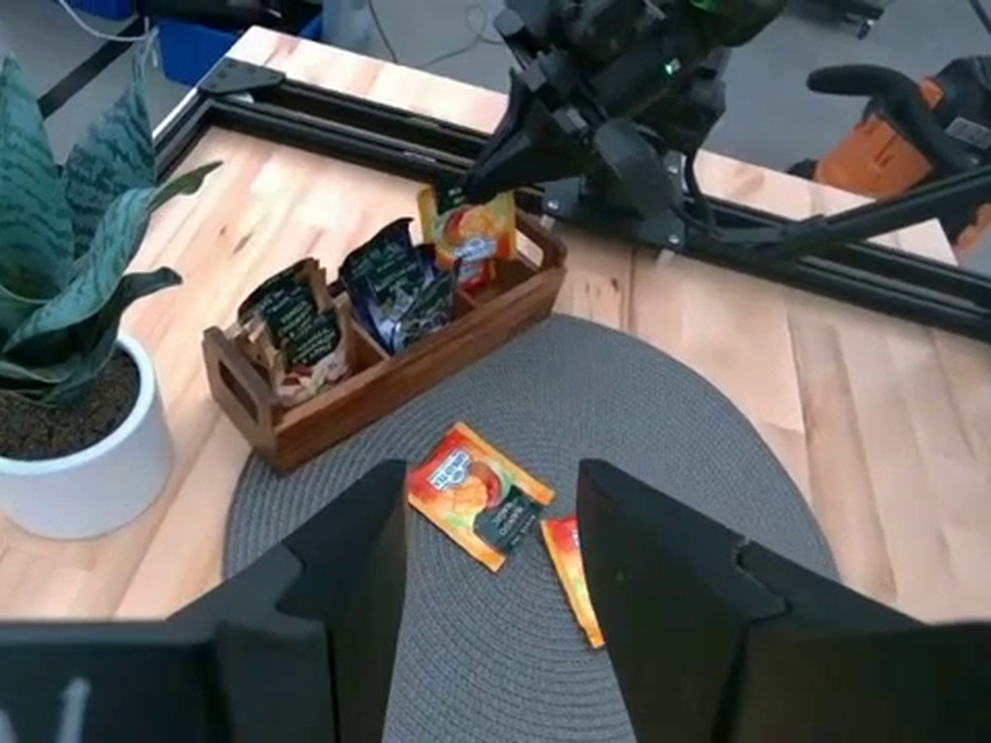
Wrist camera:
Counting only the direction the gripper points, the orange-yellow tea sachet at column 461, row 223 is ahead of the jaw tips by 36 cm.
